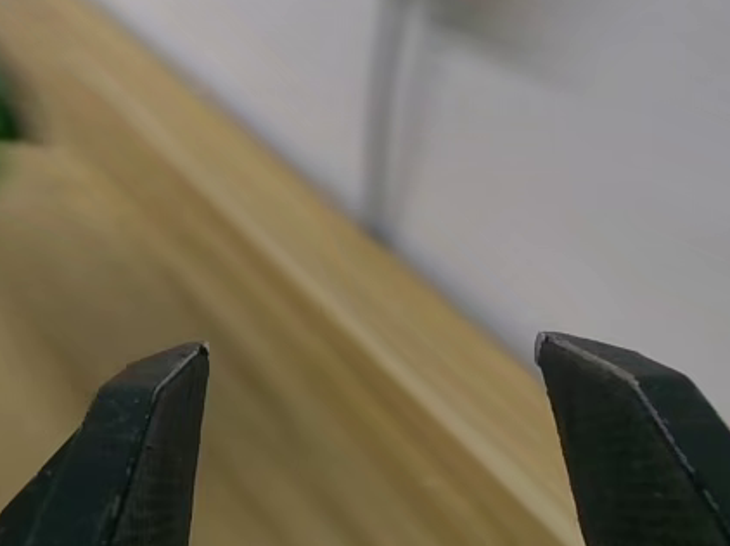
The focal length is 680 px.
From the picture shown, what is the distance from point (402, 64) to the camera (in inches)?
13.49

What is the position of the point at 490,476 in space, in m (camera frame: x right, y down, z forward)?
(0.050, 0.082, 0.273)

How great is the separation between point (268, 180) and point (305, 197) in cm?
2.7

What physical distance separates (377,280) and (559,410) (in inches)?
9.91

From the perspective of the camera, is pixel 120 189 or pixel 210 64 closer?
pixel 120 189

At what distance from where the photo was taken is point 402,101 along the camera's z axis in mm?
354

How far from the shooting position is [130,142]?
422mm

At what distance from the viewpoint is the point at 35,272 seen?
327mm

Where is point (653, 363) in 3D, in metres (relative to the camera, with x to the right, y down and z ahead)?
(0.036, 0.011, 0.086)

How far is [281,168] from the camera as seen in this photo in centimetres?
41.4

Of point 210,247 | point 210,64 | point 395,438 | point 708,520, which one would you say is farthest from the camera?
point 210,64

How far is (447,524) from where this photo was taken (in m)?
0.26

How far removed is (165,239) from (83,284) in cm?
5.0

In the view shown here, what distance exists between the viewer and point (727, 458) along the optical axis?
2.69 inches

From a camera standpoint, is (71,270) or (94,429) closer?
(94,429)

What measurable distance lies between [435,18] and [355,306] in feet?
0.46

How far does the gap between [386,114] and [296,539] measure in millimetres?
224

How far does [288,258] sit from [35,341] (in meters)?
0.13

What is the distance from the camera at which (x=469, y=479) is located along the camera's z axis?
271mm

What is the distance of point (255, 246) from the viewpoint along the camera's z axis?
359mm

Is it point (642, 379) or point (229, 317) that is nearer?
point (642, 379)

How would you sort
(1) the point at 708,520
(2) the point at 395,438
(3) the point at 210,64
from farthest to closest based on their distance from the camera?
1. (3) the point at 210,64
2. (2) the point at 395,438
3. (1) the point at 708,520

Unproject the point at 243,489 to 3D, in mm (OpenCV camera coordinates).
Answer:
(-47, 83, 254)
